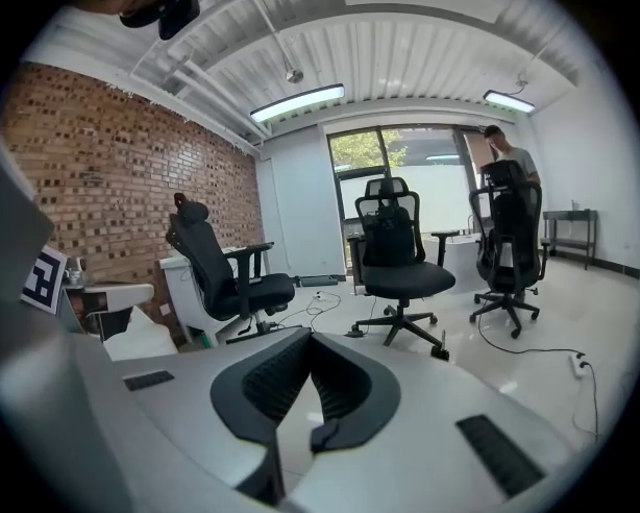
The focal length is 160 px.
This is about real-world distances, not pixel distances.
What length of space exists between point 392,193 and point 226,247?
204.5 centimetres

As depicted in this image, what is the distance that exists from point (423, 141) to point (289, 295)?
3429 mm

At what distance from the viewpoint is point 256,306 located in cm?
81.3

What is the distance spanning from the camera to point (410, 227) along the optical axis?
1148mm

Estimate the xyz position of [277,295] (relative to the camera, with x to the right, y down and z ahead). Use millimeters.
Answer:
(-234, 219, 845)

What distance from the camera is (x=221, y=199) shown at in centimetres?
184.1

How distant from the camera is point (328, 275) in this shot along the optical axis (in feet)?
8.853

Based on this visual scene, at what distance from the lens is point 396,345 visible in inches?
39.19

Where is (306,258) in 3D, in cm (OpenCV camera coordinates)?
(-23.1, 2.7, 276.5)

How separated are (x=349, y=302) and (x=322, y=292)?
1.765 ft

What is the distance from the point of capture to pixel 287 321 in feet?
5.125

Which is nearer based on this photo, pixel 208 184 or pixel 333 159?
pixel 208 184

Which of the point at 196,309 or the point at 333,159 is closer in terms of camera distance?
the point at 196,309

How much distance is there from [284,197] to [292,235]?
0.697 metres

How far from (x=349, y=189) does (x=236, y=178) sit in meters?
1.926

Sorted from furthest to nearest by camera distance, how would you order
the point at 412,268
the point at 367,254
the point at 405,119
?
1. the point at 405,119
2. the point at 367,254
3. the point at 412,268

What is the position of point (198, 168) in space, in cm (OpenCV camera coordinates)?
(-145.9, -105.9, 143.8)

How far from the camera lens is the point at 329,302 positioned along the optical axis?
190.4cm

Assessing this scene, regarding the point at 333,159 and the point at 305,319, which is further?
the point at 333,159

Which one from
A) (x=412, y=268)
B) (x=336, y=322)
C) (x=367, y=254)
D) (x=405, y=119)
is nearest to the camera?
(x=412, y=268)

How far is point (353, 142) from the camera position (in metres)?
2.475

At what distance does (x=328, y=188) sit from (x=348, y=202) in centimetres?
45.6

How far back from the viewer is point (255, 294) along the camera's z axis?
0.849 meters
